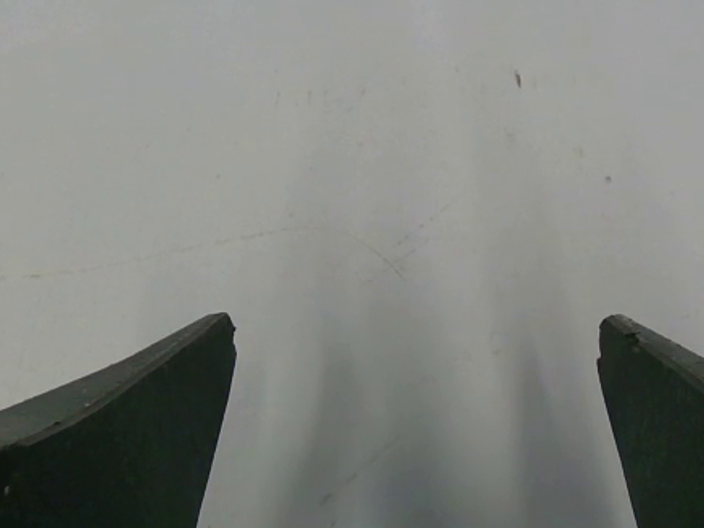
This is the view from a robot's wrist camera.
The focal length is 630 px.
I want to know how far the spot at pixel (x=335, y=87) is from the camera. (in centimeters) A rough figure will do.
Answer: 28 cm
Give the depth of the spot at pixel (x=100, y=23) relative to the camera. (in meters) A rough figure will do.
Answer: 0.33 m
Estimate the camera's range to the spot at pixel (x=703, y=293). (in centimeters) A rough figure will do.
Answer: 21 cm
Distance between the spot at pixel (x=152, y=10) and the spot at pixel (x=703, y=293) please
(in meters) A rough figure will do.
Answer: 0.29 m
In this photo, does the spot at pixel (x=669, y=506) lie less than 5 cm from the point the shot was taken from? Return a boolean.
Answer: false
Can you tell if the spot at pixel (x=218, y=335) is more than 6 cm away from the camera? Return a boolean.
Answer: true
